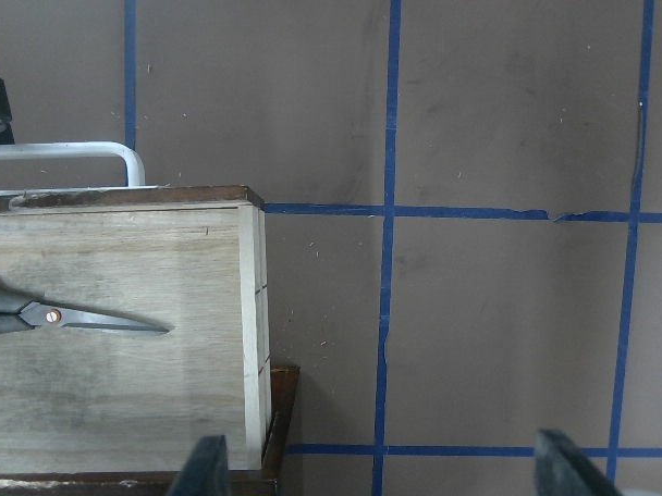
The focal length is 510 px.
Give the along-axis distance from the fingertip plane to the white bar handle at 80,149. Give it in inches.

Around 6.9 in forward.

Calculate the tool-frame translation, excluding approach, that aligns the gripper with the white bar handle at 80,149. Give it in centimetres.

You'd move 18.1 cm left and 11.3 cm up.

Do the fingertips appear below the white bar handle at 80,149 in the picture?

Yes.

